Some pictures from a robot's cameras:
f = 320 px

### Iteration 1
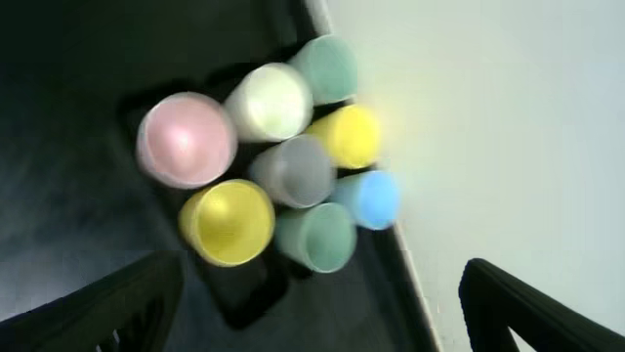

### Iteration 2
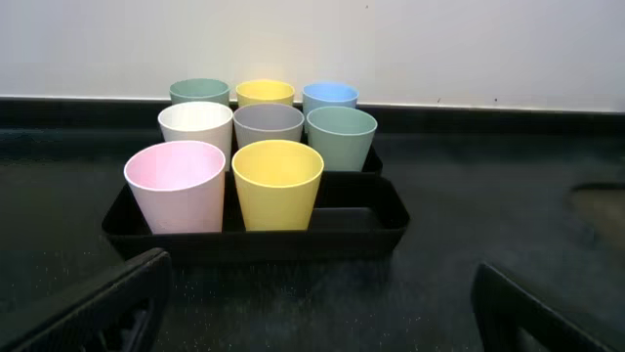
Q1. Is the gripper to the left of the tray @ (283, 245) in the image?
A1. No.

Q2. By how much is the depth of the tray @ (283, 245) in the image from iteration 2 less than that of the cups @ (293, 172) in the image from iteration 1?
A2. 10.6 cm.

